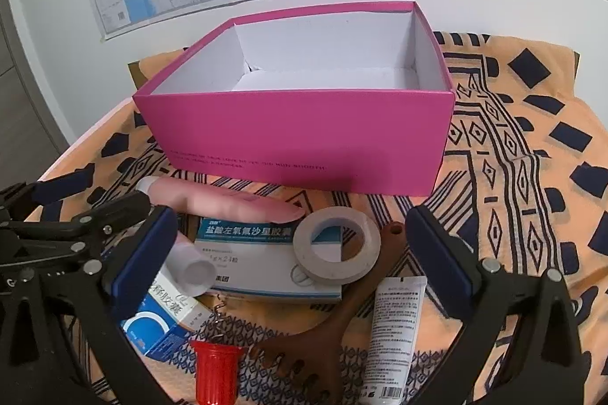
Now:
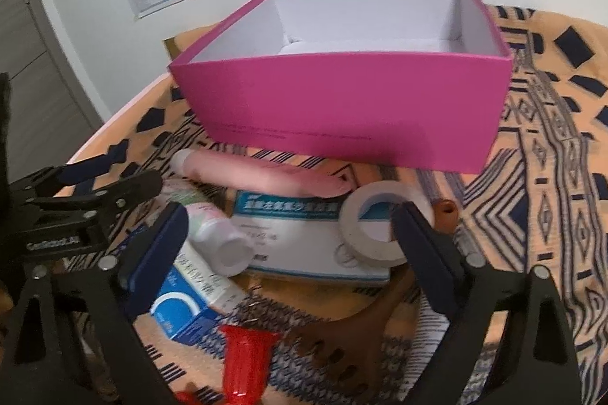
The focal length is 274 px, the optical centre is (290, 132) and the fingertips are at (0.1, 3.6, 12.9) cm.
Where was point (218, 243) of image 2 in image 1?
[183, 265]
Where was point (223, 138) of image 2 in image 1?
[184, 165]
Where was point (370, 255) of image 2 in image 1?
[323, 275]
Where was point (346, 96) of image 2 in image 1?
[299, 131]
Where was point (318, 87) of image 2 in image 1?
[273, 122]
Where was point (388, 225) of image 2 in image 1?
[340, 246]
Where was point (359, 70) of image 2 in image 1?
[311, 108]
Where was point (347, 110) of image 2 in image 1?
[301, 143]
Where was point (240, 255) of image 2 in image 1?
[204, 276]
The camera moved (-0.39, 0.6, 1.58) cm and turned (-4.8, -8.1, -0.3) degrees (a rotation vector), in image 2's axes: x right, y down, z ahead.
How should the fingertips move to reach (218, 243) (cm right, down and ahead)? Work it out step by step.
Same point in image 1: (183, 265)
Lens distortion: too large to triangulate
Depth by eye ≈ 15.3 cm
Right of the camera ≈ -4.4 cm
Down from the camera ≈ 6.8 cm
Offset = (right, down, depth) − fingertips = (-4.4, 6.8, 15.3) − (0.1, 3.6, 12.9) = (-4.5, 3.2, 2.4) cm
Would the fingertips close on that exact spot? no
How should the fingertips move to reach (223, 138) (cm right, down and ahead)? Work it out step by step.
Same point in image 1: (184, 165)
Lens distortion: small
With the camera's turn undone = (184, 165) rotated by (4.8, 8.1, 0.3) degrees = (227, 141)
Disparity in x = 227 − 223 = 4 px, too small to triangulate
Depth by eye ≈ 29.6 cm
Right of the camera ≈ -7.4 cm
Down from the camera ≈ 0.6 cm
Offset = (right, down, depth) − fingertips = (-7.4, 0.6, 29.6) − (0.1, 3.6, 12.9) = (-7.5, -3.0, 16.7) cm
Would the fingertips close on that exact spot? no
